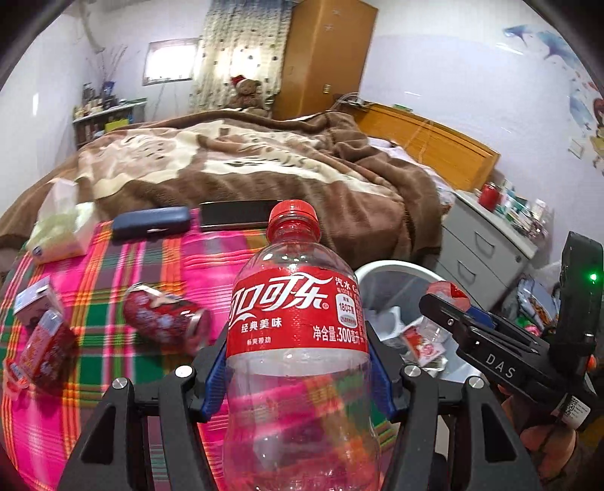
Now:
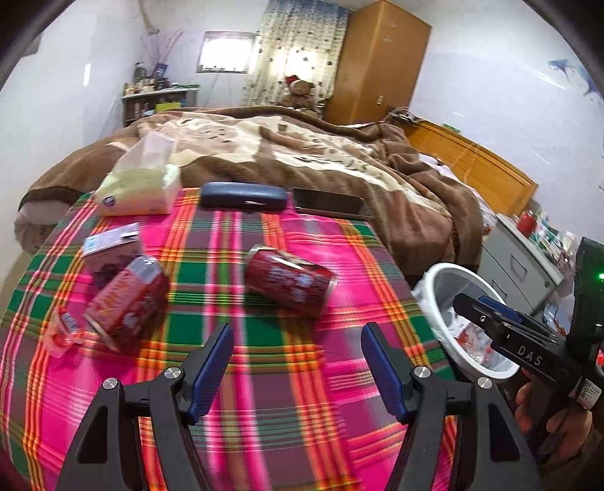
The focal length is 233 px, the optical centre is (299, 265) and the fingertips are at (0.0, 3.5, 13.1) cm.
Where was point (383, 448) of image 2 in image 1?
out of view
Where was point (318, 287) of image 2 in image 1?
[177, 328]
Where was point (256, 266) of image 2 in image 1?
[129, 309]
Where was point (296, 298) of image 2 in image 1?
[162, 340]
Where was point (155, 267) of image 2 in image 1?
[57, 320]
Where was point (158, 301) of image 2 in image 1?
[64, 349]
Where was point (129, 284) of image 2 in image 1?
[40, 337]
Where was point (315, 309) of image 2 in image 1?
[181, 348]
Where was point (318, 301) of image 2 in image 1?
[180, 342]
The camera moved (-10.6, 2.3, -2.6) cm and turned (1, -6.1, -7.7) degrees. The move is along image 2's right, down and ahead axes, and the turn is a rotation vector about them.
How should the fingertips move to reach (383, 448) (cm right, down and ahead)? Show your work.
Same point in image 1: out of view, so can't triangulate
Depth by eye ≈ 14.3 cm
Right of the camera ≈ 7.2 cm
Down from the camera ≈ 15.7 cm
From the fingertips = (right, down, depth) - fingertips = (7.2, 15.7, 14.3) - (0.0, 3.5, 13.1) = (7.2, 12.2, 1.2) cm
Is that point where the fingertips would close? no
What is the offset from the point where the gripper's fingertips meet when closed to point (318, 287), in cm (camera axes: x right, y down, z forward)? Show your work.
Same point in image 1: (177, 328)
Lens distortion: too large to triangulate
Depth by eye ≈ 20.6 cm
Right of the camera = (x - centre x) * depth / focal length = (318 - 299) * 20.6 / 233 = 1.7 cm
Down from the camera = (y - centre y) * depth / focal length = (287 - 265) * 20.6 / 233 = 1.9 cm
From the fingertips = (right, down, depth) - fingertips = (1.7, 1.9, 20.6) - (0.0, 3.5, 13.1) = (1.7, -1.6, 7.5) cm
Is that point where the fingertips would close? no
